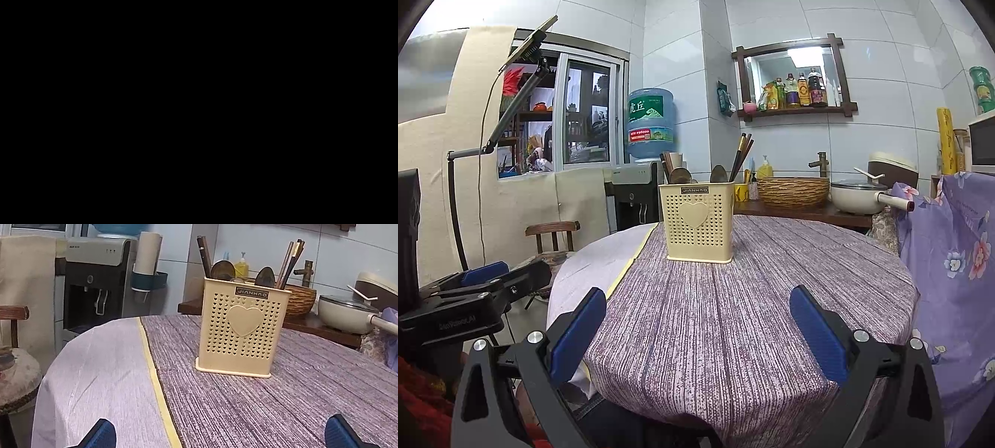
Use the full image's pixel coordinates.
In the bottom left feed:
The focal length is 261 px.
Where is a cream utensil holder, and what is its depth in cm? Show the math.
Pixel: (243, 331)
Edge pixels: (202, 324), (279, 335)
Span in the image = √((279 − 202)² + (335 − 324)²) = 78 px
Actual span ≈ 13.0 cm
Depth = focal length × actual span / span in the image = 261 × 13.0 / 78 = 43.5 cm
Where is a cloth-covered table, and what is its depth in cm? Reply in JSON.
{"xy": [261, 419], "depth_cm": 31.6}
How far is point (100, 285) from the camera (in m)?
0.93
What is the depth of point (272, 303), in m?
0.41
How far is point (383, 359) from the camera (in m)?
0.91
